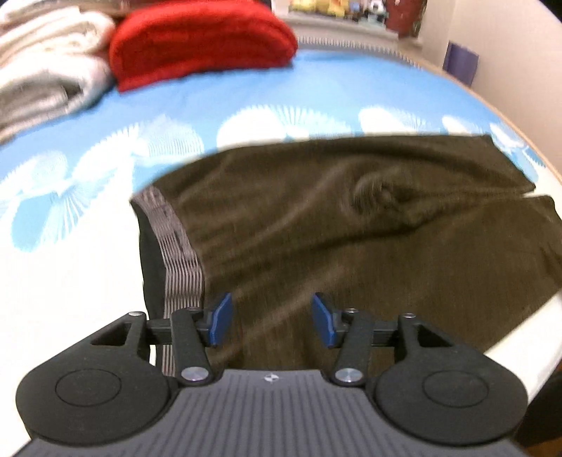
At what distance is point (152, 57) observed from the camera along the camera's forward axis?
0.561 meters

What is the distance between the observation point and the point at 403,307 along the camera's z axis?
0.857ft

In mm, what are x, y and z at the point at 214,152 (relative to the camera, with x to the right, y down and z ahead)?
(-96, -132, 393)

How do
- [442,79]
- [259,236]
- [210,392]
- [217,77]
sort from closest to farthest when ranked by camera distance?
[210,392], [259,236], [217,77], [442,79]

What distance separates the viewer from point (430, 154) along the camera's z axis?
44.6 cm

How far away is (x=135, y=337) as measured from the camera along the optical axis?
0.245 ft

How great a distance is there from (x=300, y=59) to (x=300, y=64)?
78 mm

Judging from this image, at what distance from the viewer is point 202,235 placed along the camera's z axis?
293 millimetres

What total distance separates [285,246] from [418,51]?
165.9 centimetres

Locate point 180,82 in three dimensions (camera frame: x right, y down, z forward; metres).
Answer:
(-0.283, -0.457, 0.650)

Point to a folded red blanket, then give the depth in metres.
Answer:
[200,37], 0.557 metres

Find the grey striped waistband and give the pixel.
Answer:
(176, 239)

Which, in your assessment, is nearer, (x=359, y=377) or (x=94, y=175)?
(x=359, y=377)

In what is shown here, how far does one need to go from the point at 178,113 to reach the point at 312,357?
560mm

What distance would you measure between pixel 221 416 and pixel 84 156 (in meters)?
0.586

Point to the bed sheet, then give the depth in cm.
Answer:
(246, 102), 56.1 cm

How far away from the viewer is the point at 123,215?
33.6 cm

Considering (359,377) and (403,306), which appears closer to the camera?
(359,377)

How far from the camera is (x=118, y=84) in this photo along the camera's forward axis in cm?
60.6

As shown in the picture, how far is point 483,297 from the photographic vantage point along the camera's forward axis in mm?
262

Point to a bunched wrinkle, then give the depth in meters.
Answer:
(383, 193), 0.345 meters
